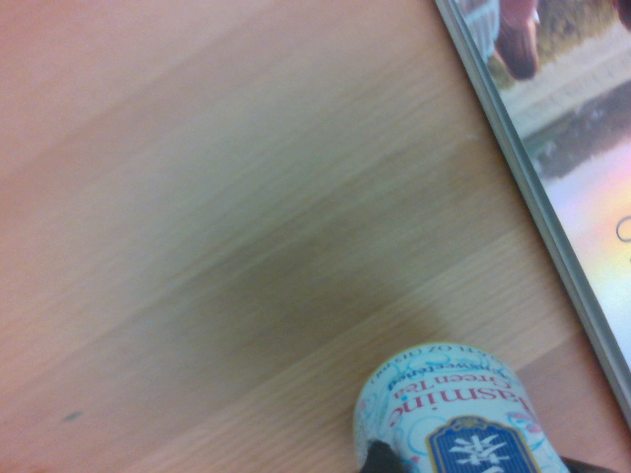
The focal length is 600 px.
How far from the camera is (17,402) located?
19.6 cm

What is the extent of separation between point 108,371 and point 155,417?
0.071 ft

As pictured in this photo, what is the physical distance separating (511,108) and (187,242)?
0.110 meters

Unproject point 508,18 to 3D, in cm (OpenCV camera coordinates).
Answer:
(5.8, -6.4, 18.1)

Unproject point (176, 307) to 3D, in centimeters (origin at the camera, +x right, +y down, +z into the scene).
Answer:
(-4.6, 2.5, 19.6)

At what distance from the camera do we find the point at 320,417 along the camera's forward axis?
20.6 cm

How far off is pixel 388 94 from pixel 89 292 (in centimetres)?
11.5

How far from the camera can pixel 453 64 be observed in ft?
0.630

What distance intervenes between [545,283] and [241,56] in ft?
0.414

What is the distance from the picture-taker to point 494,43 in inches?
7.17

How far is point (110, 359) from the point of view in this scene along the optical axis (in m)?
0.197

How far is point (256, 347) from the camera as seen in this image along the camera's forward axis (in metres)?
0.201

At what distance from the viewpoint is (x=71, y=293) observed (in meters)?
0.193

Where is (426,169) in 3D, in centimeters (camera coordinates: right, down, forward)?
(3.6, -2.0, 19.7)

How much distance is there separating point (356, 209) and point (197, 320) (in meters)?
0.064

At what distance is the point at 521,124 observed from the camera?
184mm

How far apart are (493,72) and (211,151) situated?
90mm

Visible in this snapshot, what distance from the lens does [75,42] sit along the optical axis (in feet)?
0.590
